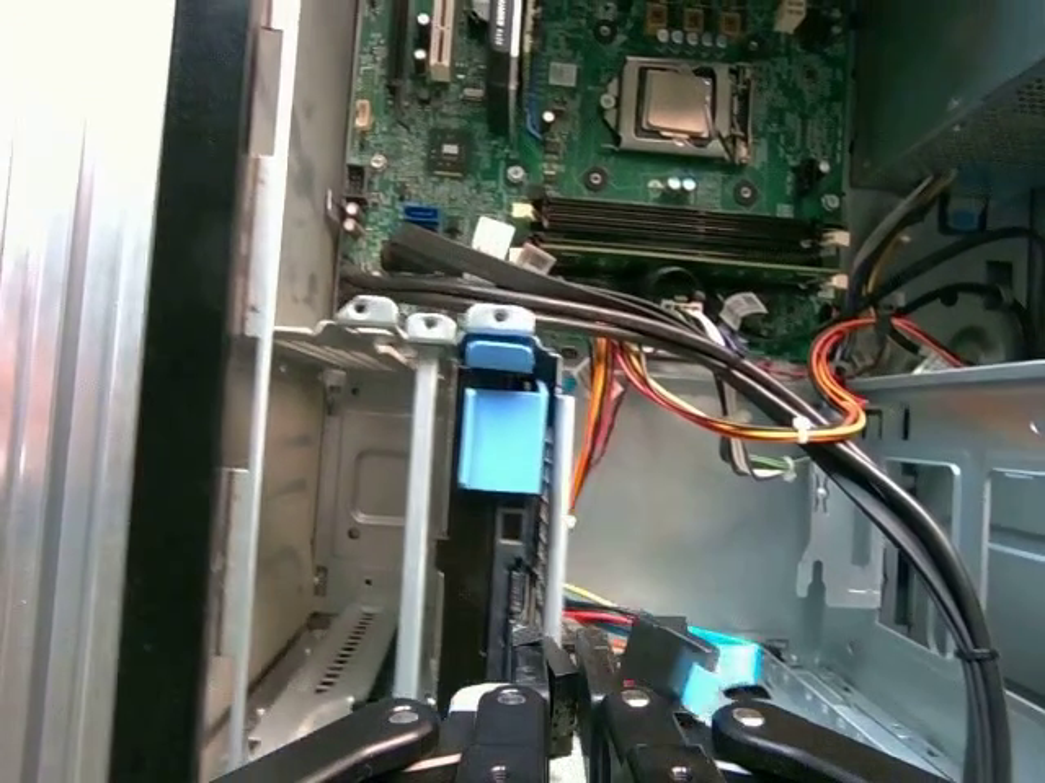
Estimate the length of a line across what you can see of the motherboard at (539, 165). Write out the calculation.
Actual size ~ 24.6 cm
Edges: (347, 160), (844, 173)
Apparent size = sqrt((844 - 347)**2 + (173 - 160)**2) = 497 px
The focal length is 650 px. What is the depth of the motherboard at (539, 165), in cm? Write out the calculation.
Distance = focal length * actual size / apparent size = 650 * 24.6 / 497 = 32.2 cm
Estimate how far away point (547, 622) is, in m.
0.175
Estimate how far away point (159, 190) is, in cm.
14.7
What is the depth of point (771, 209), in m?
0.318
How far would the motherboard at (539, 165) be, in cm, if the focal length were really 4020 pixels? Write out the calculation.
Distance = focal length * actual size / apparent size = 4020 * 24.6 / 497 = 199.0 cm
